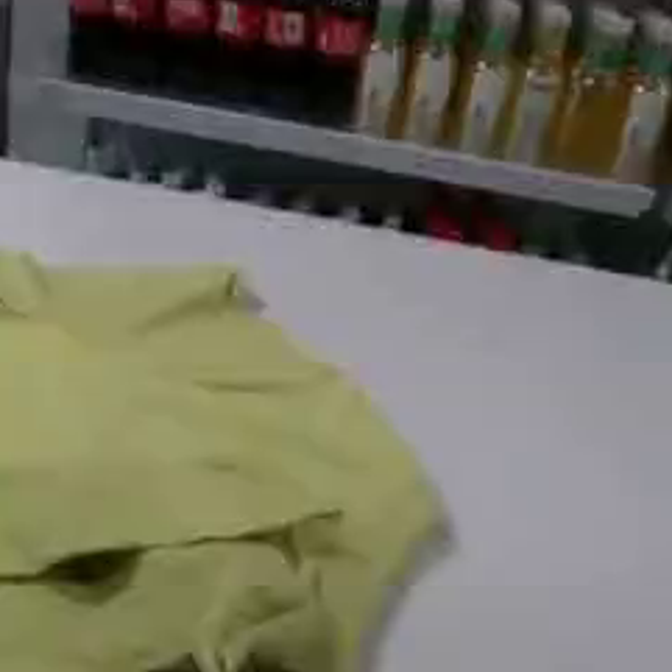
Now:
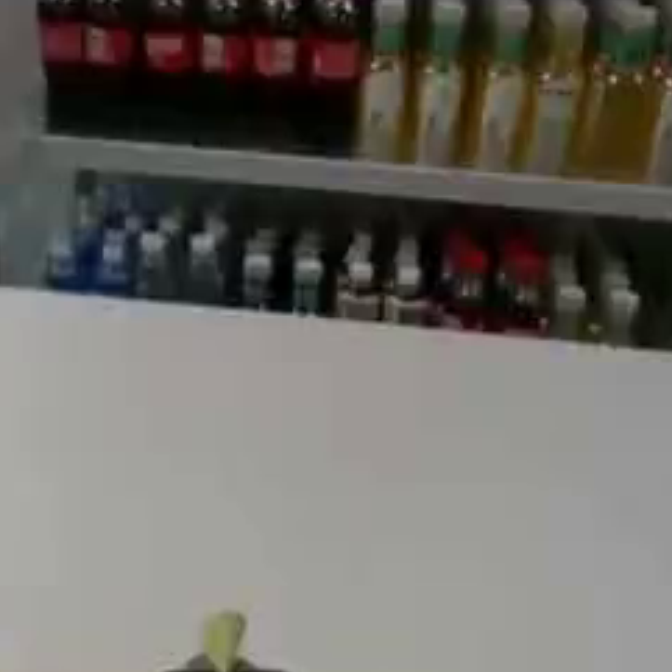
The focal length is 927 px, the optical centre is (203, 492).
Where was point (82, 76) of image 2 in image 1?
[104, 28]
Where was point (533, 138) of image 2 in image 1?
[514, 128]
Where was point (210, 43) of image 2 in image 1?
[226, 9]
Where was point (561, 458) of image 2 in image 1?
[500, 321]
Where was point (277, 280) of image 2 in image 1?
hidden
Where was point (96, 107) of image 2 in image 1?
[114, 60]
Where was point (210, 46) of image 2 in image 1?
[226, 12]
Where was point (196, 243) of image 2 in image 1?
hidden
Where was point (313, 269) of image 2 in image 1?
hidden
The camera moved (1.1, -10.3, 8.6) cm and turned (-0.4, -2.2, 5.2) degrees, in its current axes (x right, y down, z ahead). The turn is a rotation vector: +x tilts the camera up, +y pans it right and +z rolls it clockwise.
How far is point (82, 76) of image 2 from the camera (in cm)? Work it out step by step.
In image 1: (104, 28)
Lens distortion: small
Without the rotation = (104, 28) rotated by (0.4, 2.2, -5.2) degrees = (98, 31)
Shift in y = 31 - 76 = -45 px
Pixels from centre = 31 - 492 = -461 px
Depth = (focal length · move down - pixels from centre · move ahead) / shift = (927 · (-10.3) - (-461) · 8.6) / (-45) = (-9548.1 - (-3964.6)) / (-45) = -5583.5 / (-45) = 124.1 cm
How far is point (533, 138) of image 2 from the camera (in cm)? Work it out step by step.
In image 1: (514, 128)
Lens distortion: small
Without the rotation = (514, 128) rotated by (0.4, 2.2, -5.2) degrees = (520, 87)
Shift in y = 87 - 138 = -51 px
Pixels from centre = 87 - 492 = -405 px
Depth = (focal length · move down - pixels from centre · move ahead) / shift = (927 · (-10.3) - (-405) · 8.6) / (-51) = (-9548.1 - (-3483)) / (-51) = -6065.1 / (-51) = 118.9 cm
